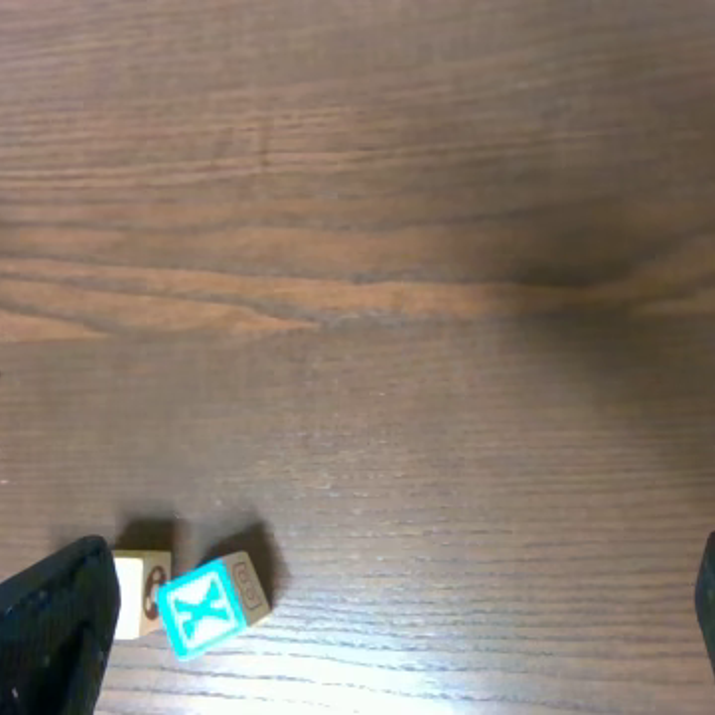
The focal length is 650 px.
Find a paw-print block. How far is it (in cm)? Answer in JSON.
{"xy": [213, 604], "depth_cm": 24.6}
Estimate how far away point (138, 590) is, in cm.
25.4
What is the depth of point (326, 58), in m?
0.325
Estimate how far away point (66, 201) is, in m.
0.326
